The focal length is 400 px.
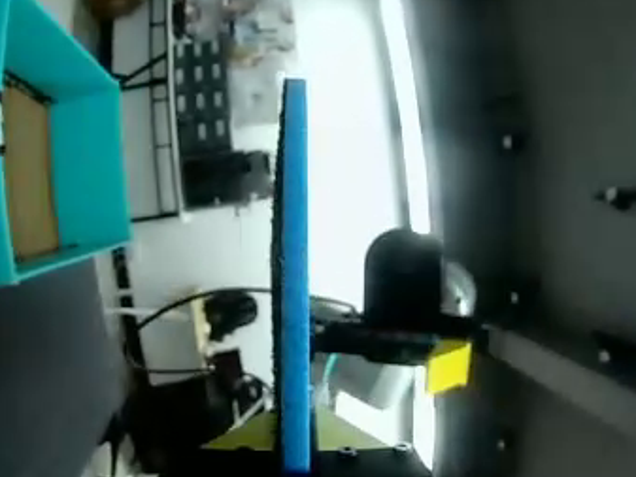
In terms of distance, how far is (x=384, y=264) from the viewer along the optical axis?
1.033ft

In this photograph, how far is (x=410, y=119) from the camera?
2.927 meters

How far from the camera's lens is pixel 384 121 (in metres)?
3.348

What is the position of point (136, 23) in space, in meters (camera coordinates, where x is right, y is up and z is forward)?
(-1.539, 1.890, 2.835)

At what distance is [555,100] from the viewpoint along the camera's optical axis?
2.354m

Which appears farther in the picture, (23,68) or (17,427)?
(23,68)

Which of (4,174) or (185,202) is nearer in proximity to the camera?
(4,174)

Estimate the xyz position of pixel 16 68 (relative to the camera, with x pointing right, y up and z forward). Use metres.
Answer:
(-0.415, 0.245, 0.400)

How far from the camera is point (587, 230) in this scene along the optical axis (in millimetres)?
2227

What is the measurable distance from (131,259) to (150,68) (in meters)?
1.512

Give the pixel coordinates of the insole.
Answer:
(291, 285)

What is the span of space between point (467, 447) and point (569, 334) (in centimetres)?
176.1

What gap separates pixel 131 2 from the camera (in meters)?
2.565

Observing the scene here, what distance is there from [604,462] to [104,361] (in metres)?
3.025

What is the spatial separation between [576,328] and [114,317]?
3.464 metres

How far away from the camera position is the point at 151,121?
2932 millimetres

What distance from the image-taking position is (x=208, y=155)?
2.623 m

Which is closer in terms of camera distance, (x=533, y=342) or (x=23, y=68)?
(x=23, y=68)
